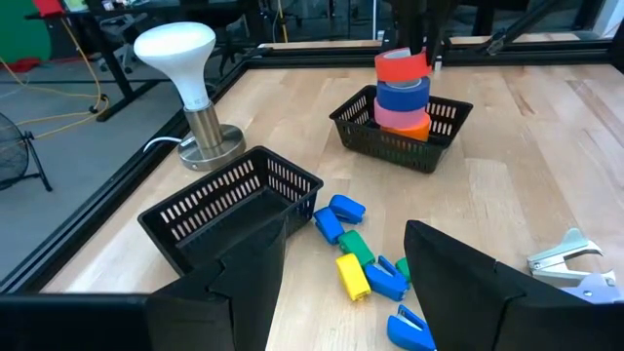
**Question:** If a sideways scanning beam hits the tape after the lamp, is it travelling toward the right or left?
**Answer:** Right

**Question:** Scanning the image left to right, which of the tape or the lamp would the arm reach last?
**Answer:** The tape

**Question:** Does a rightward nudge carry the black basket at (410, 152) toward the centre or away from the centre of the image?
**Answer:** Away from the centre

